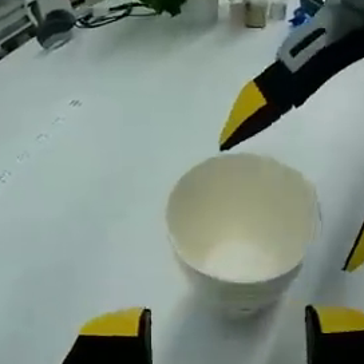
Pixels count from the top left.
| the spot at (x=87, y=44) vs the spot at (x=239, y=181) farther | The spot at (x=87, y=44) |
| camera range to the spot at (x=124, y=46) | 23 inches |
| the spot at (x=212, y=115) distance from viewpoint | 15 inches |
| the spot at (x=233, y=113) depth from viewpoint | 7 inches |
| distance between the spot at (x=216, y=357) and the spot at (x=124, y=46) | 25 inches |
